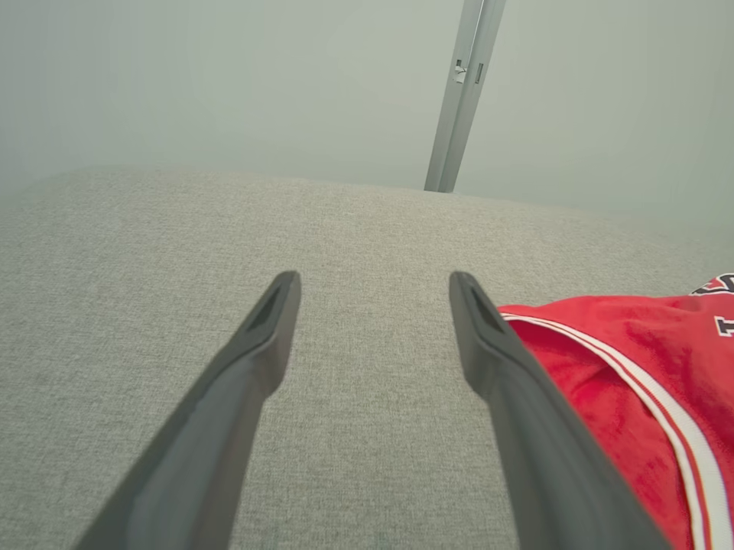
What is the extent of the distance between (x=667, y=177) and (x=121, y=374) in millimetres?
1036

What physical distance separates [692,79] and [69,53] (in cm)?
118.5

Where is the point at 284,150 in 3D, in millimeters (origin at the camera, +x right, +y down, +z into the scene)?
(-166, -259, 751)

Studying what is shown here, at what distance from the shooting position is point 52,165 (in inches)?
29.83

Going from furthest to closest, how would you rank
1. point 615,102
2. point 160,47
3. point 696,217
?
point 696,217 > point 615,102 > point 160,47

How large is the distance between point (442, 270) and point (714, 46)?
80.3 cm

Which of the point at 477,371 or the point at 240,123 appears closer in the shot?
the point at 477,371

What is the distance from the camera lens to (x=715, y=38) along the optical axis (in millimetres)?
642

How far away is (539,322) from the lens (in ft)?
0.751

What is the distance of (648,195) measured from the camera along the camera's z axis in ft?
2.692

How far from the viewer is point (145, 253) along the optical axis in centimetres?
29.1

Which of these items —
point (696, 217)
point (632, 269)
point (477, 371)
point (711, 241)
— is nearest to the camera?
point (477, 371)

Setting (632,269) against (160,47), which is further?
(160,47)

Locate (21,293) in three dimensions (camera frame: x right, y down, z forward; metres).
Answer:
(-0.237, 0.013, 0.246)

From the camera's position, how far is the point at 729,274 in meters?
0.255

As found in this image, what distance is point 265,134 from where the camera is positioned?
28.82 inches

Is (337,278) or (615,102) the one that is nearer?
(337,278)

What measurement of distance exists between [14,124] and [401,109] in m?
0.786

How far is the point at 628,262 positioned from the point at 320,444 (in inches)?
13.98

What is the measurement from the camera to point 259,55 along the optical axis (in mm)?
650

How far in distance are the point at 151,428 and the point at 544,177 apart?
845mm

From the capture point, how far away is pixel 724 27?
2.070 ft

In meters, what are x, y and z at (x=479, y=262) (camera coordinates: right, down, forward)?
(0.102, -0.012, 0.334)
